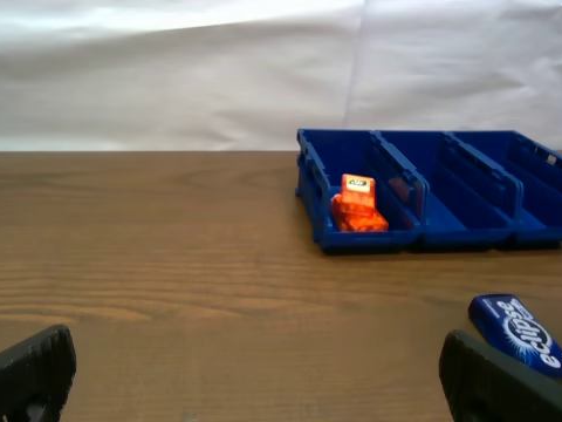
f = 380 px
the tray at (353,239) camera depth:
37.8 cm
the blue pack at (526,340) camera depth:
29.4 cm
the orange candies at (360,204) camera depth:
41.0 cm
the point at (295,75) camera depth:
56.1 cm
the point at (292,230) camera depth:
43.3 cm
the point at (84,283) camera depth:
33.1 cm
